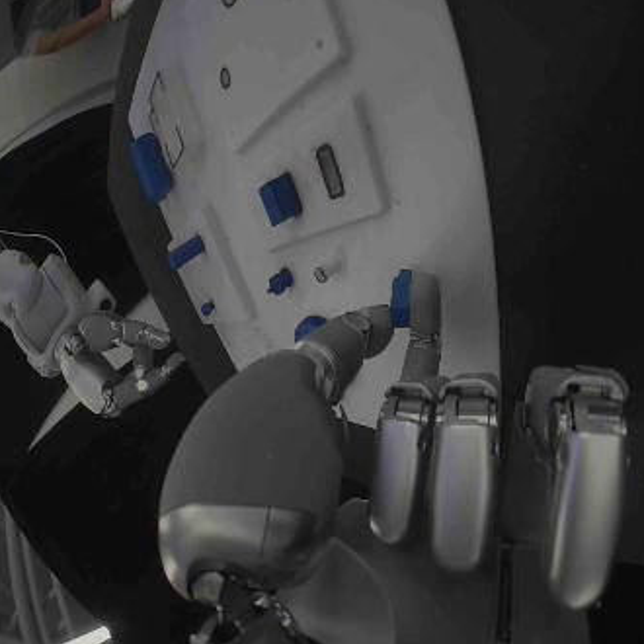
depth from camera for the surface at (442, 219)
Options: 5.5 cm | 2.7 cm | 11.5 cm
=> 11.5 cm
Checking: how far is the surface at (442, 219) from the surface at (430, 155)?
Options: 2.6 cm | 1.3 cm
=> 2.6 cm
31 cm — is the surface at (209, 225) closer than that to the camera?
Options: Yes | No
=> Yes
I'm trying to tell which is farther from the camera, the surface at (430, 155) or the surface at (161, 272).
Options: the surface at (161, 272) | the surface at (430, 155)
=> the surface at (161, 272)
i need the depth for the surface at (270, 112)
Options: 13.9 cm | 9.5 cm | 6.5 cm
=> 13.9 cm
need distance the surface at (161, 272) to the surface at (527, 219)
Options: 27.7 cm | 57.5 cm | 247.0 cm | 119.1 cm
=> 57.5 cm
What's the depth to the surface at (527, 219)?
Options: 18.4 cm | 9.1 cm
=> 9.1 cm
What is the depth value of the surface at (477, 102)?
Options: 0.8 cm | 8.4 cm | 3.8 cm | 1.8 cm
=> 8.4 cm
